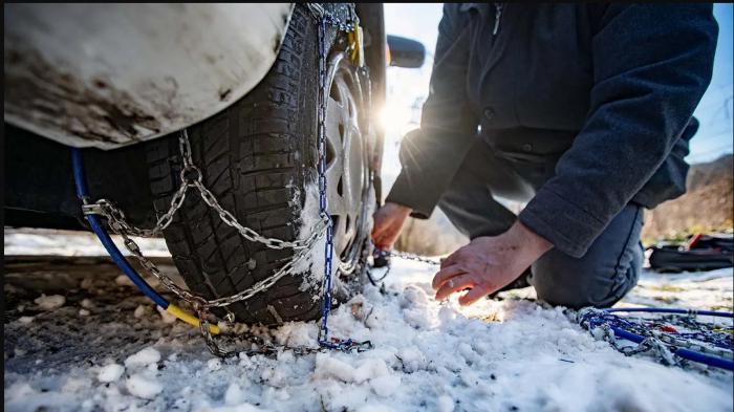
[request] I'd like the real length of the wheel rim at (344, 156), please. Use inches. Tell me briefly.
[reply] Around 14.6 in long.
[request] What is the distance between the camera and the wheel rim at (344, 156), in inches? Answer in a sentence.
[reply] The wheel rim at (344, 156) sits about 31.6 in away.
